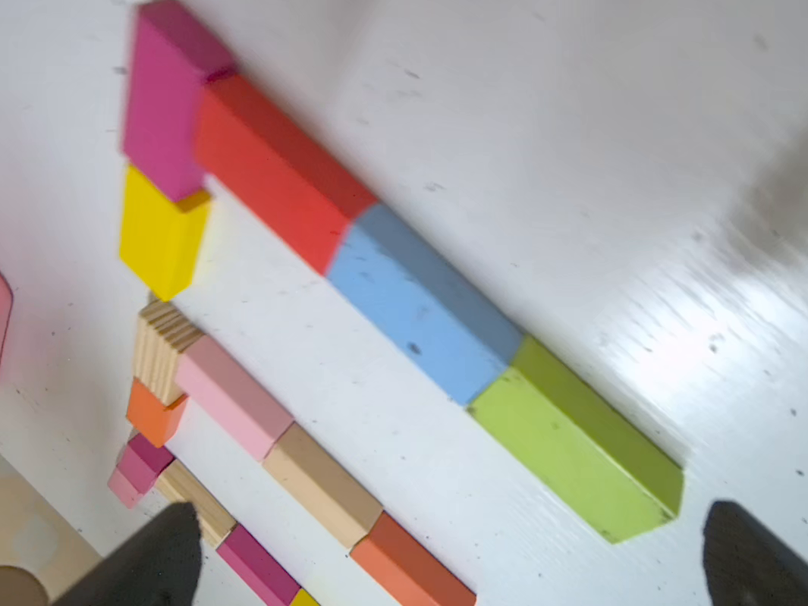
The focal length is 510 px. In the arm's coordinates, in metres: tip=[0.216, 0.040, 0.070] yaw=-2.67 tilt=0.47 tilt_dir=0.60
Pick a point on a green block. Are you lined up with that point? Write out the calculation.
Green block: at (538, 410)
Where the gripper would land: (552, 325)
Gap right in the picture ≈ 0.002 m
Gap up in the picture ≈ -0.018 m
Picture right, in the arm's axes = (cos(yaw), sin(yaw)) = (cos(-2.67), sin(-2.67)) = (-0.891, -0.454)
Picture up, in the arm's axes = (-sin(yaw), cos(yaw)) = (0.454, -0.891)
Move = gap right · picture right + gap up · picture up = 0.002 · (-0.891, -0.454) + (-0.018) · (0.454, -0.891) = (-0.010, 0.015) m
New position = tip + move = (0.216, 0.040) + (-0.010, 0.015) = (0.206, 0.055) m
Distance to move = √((-0.010)² + 0.015²) = 0.018 m
Lined up (within 0.02 m)? 0.018 < 0.02, so yes
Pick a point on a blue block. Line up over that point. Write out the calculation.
Blue block: at (422, 303)
Where the gripper would land: (552, 325)
Gap right in the picture ≈ -0.034 m
Gap up in the picture ≈ 0.005 m
Picture right, in the arm's axes = (cos(yaw), sin(yaw)) = (cos(-2.67), sin(-2.67)) = (-0.891, -0.454)
Picture up, in the arm's axes = (-sin(yaw), cos(yaw)) = (0.454, -0.891)
Move = gap right · picture right + gap up · picture up = -0.034 · (-0.891, -0.454) + 0.005 · (0.454, -0.891) = (0.033, 0.011) m
New position = tip + move = (0.216, 0.040) + (0.033, 0.011) = (0.249, 0.051) m
Distance to move = √(0.033² + 0.011²) = 0.035 m
Lined up already (within 0.02 m)? 0.035 ≥ 0.02, so no
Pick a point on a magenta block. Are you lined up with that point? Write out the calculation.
Magenta block: at (179, 56)
Where the gripper would land: (552, 325)
Gap right in the picture ≈ -0.113 m
Gap up in the picture ≈ 0.062 m
Picture right, in the arm's axes = (cos(yaw), sin(yaw)) = (cos(-2.67), sin(-2.67)) = (-0.891, -0.454)
Picture up, in the arm's axes = (-sin(yaw), cos(yaw)) = (0.454, -0.891)
Move = gap right · picture right + gap up · picture up = -0.113 · (-0.891, -0.454) + 0.062 · (0.454, -0.891) = (0.129, -0.004) m
New position = tip + move = (0.216, 0.040) + (0.129, -0.004) = (0.345, 0.036) m
Distance to move = √(0.129² + (-0.004)²) = 0.129 m
Lined up (within 0.02 m)? 0.129 ≥ 0.02, so no
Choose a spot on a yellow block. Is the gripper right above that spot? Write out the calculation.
Yellow block: at (164, 227)
Where the gripper would land: (552, 325)
Gap right in the picture ≈ -0.145 m
Gap up in the picture ≈ 0.002 m
Picture right, in the arm's axes = (cos(yaw), sin(yaw)) = (cos(-2.67), sin(-2.67)) = (-0.891, -0.454)
Picture up, in the arm's axes = (-sin(yaw), cos(yaw)) = (0.454, -0.891)
Move = gap right · picture right + gap up · picture up = -0.145 · (-0.891, -0.454) + 0.002 · (0.454, -0.891) = (0.130, 0.064) m
New position = tip + move = (0.216, 0.040) + (0.130, 0.064) = (0.346, 0.104) m
Distance to move = √(0.130² + 0.064²) = 0.145 m
Lined up (within 0.02 m)? 0.145 ≥ 0.02, so no
